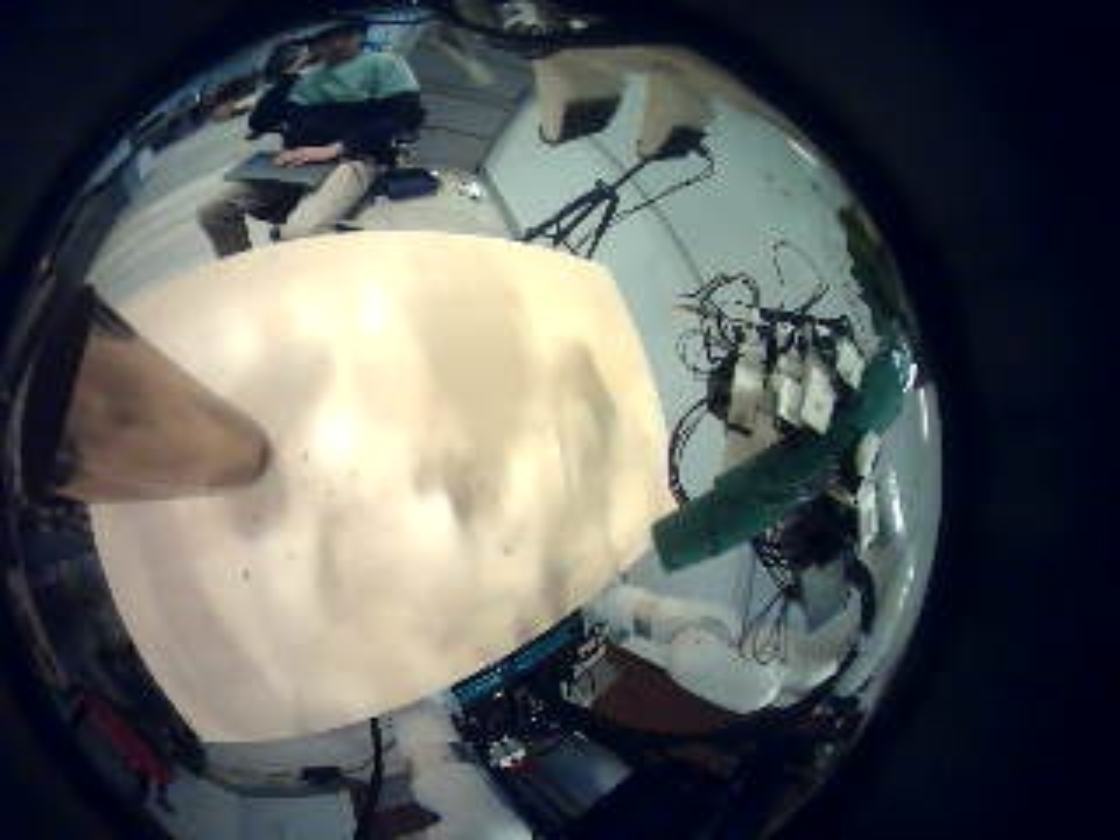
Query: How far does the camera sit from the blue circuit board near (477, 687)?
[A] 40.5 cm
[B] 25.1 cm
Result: [A]
